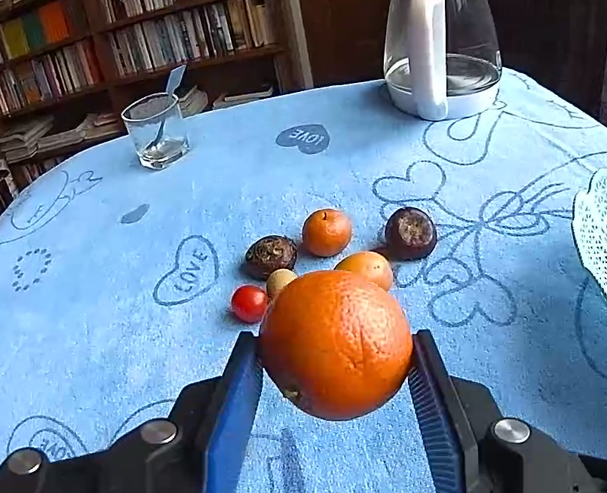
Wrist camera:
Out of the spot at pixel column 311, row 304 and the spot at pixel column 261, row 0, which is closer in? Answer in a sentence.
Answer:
The spot at pixel column 311, row 304 is closest.
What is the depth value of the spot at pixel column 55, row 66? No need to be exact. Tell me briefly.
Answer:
About 1.88 m.
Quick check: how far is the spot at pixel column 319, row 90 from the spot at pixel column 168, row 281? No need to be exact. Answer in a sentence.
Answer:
They're about 0.40 m apart.
